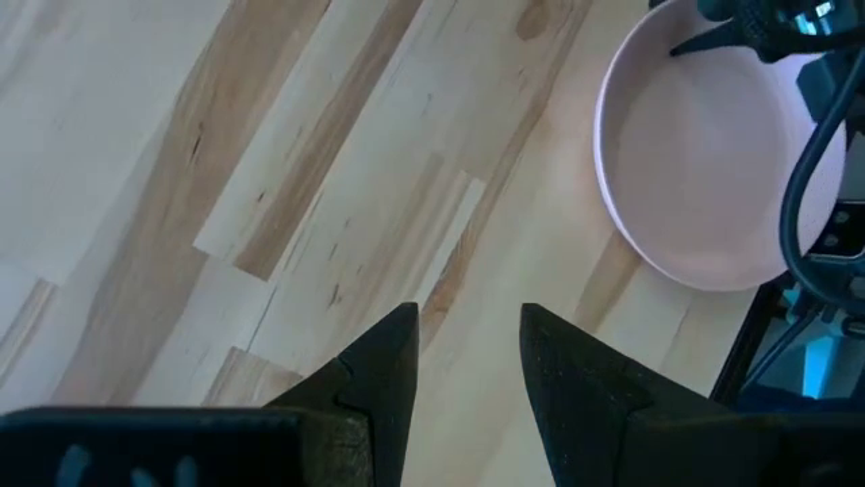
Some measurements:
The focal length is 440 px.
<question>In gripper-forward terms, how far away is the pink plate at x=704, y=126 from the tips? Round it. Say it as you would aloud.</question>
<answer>twenty-two centimetres</answer>
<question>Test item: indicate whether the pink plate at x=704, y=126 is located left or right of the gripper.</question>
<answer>right</answer>
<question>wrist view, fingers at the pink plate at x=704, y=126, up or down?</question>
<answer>up</answer>
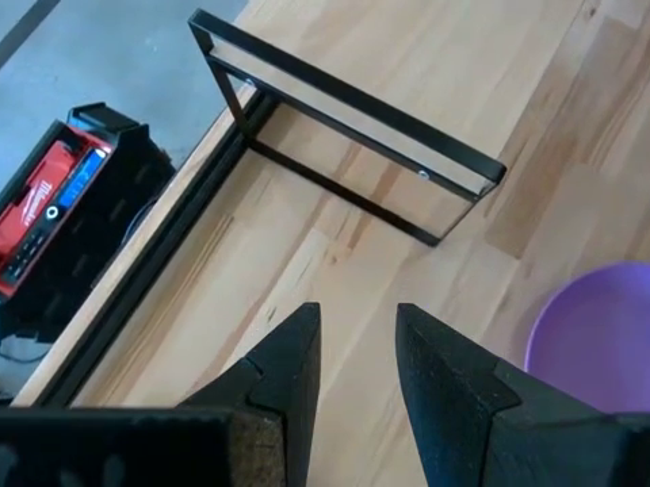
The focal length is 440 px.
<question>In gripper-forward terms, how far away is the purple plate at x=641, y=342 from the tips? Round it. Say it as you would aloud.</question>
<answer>twenty-two centimetres</answer>
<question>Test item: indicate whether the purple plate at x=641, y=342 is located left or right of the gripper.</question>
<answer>right</answer>
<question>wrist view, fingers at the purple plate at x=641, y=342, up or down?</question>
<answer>down</answer>
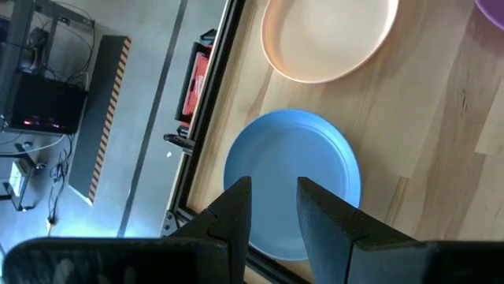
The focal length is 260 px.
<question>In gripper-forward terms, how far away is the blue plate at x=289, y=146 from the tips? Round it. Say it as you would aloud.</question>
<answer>twenty-five centimetres</answer>
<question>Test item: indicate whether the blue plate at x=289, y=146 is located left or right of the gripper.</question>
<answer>right</answer>
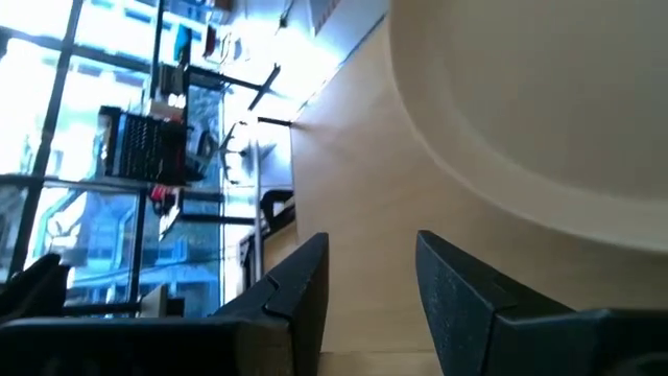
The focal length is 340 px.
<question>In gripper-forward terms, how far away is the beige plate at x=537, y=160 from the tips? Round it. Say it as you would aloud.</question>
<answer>three centimetres</answer>
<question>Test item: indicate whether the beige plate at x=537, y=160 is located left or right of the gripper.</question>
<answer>right</answer>
